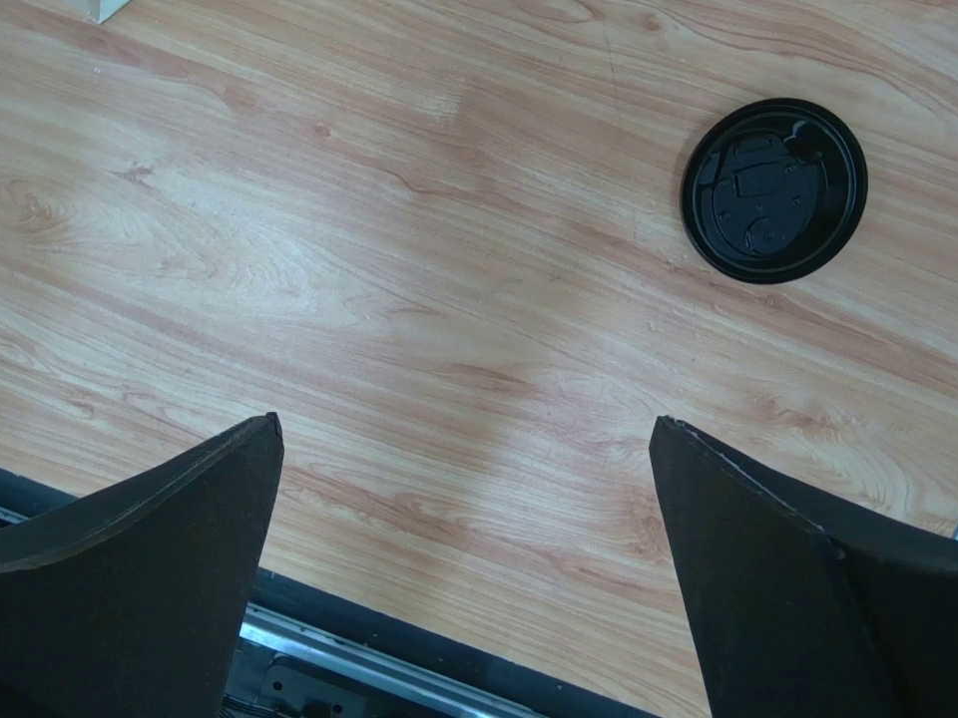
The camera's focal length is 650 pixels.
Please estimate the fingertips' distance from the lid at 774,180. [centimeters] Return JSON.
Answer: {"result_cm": 26.2}
